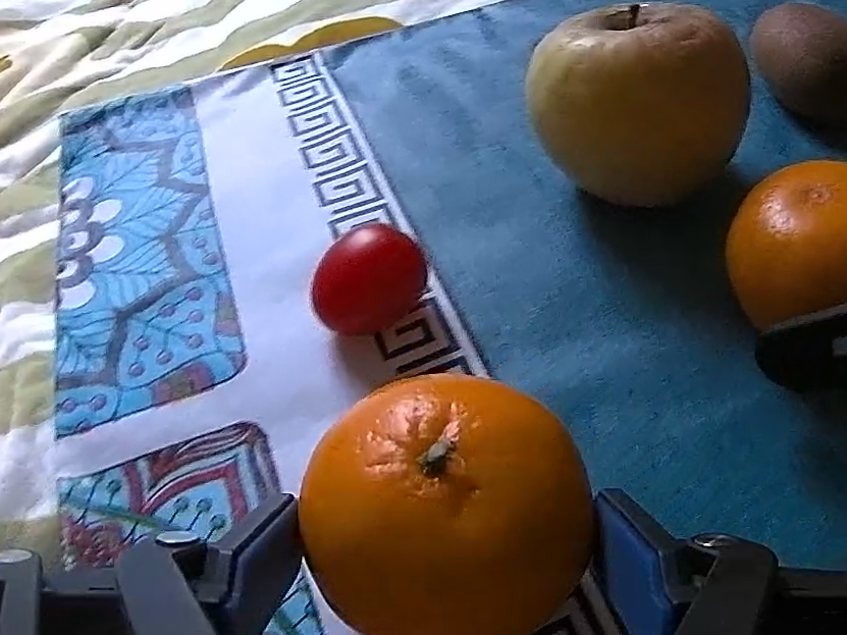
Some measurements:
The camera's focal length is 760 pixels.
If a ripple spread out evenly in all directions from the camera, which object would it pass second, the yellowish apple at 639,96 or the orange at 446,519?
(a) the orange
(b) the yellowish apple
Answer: b
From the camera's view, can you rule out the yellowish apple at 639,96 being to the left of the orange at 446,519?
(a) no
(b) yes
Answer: b
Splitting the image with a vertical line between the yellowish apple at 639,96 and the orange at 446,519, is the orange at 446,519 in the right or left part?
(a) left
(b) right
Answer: a
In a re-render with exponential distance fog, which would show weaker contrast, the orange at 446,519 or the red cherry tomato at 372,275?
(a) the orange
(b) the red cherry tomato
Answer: b
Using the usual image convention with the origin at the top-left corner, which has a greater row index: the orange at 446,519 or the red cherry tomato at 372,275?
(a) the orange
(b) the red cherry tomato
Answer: a
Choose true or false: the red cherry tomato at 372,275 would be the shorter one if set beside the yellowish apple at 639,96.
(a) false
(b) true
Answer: b
